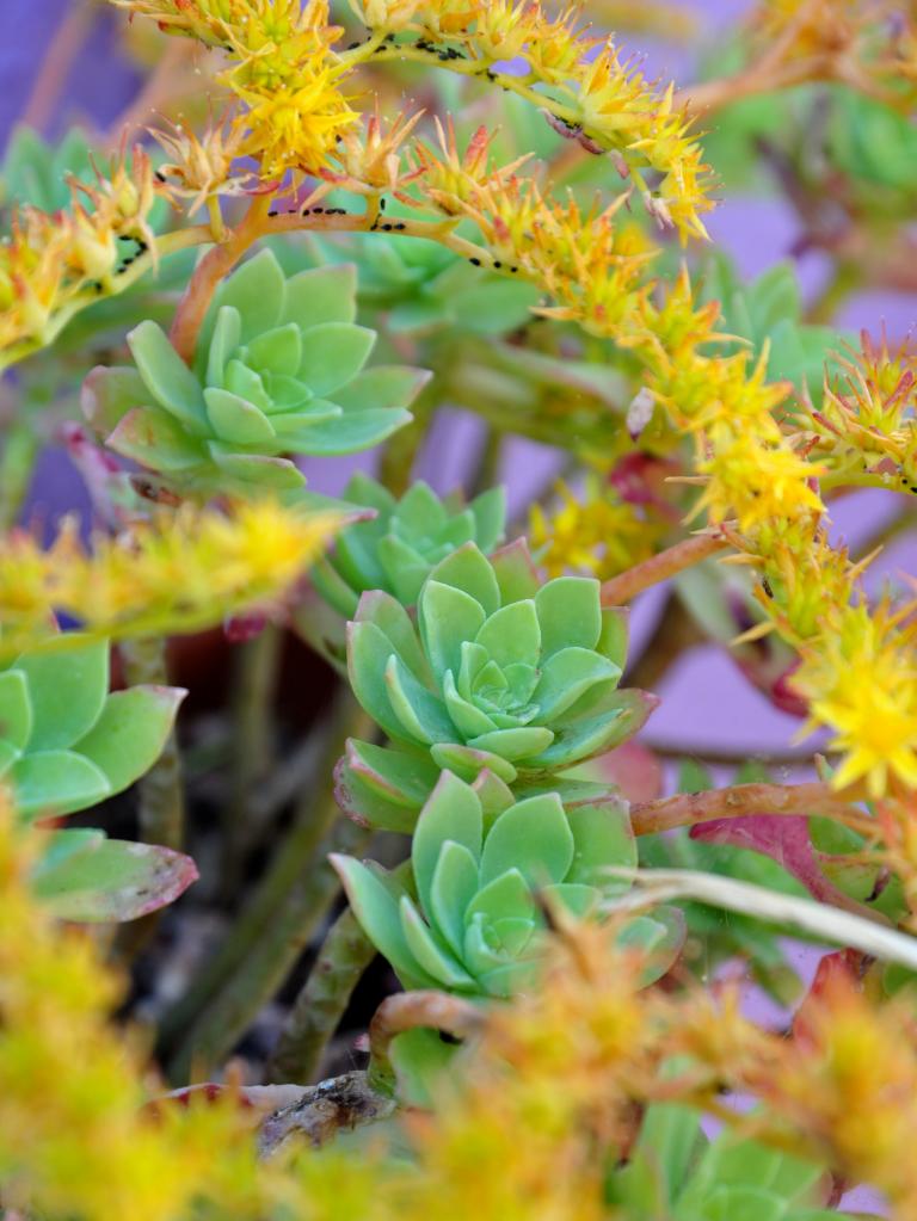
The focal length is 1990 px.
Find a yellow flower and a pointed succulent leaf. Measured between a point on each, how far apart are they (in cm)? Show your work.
Yellow flower: at (756, 481), depth: about 20.4 cm
Pointed succulent leaf: at (114, 881), depth: about 20.5 cm
Difference across the image: about 7.8 cm
Depth difference = 20.5 - 20.4 = 0.1 cm
Total distance = sqrt(difference across the image^2 + depth difference^2) = sqrt(7.8^2 + 0.1^2) = 7.8 cm
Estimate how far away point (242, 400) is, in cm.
22.5
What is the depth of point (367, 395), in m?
0.248
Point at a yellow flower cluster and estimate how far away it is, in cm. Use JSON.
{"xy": [591, 534], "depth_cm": 26.3}
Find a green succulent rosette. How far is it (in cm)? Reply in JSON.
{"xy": [494, 899], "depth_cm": 20.8}
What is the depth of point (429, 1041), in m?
0.201
